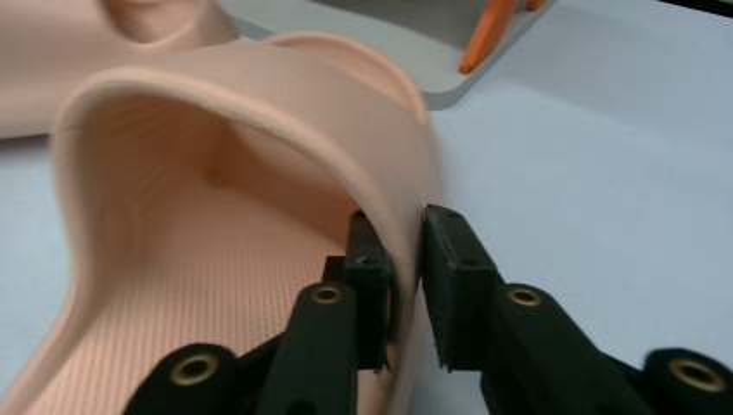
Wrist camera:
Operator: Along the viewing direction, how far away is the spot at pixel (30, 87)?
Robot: 170 mm.
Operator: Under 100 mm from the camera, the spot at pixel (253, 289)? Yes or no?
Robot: No.
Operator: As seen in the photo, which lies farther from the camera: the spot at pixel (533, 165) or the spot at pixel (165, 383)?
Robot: The spot at pixel (533, 165).
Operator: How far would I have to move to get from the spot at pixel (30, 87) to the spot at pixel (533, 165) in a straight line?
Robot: 238 mm.
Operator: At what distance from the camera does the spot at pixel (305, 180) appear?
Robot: 166 mm.
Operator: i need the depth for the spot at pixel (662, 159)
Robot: 191 mm.
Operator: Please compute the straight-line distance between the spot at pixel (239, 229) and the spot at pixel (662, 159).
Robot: 210 mm.
